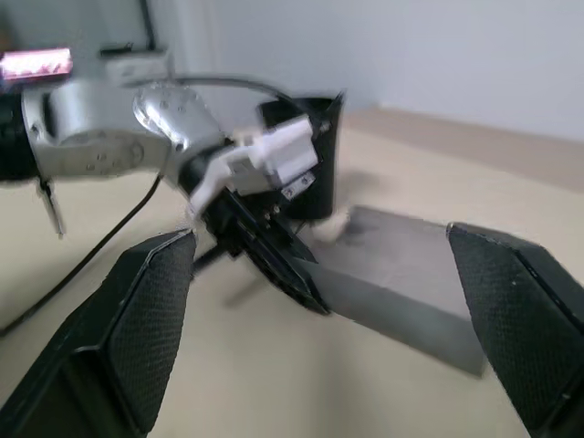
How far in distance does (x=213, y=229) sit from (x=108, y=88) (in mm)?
119

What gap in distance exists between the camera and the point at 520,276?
0.230 ft

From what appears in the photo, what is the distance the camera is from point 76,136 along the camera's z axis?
0.226 m

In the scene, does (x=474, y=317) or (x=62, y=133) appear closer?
(x=474, y=317)

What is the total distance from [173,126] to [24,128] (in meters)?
0.090

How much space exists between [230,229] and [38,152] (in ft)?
0.430

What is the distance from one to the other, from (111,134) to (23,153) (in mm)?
54

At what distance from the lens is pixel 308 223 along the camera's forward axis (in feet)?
1.191

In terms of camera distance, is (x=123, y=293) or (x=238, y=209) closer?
(x=123, y=293)

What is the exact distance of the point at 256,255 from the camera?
0.830ft

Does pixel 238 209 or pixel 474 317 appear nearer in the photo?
pixel 474 317

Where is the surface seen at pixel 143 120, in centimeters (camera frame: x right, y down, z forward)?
(-9.8, -6.7, 24.5)

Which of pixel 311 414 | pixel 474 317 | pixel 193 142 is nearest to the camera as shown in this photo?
pixel 474 317

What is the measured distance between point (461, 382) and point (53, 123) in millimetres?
288

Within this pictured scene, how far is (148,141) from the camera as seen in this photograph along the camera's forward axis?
247mm

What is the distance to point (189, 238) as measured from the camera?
95 mm

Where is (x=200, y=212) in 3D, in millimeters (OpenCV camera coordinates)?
(-60, -5, 249)

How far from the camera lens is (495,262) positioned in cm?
7.8

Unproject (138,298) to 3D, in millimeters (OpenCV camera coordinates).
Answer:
(-28, 15, 66)

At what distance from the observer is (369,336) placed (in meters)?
0.226

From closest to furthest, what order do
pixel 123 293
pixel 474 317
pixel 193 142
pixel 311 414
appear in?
pixel 123 293 < pixel 474 317 < pixel 311 414 < pixel 193 142

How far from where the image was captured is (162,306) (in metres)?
0.077

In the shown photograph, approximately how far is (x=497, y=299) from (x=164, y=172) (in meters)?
0.245
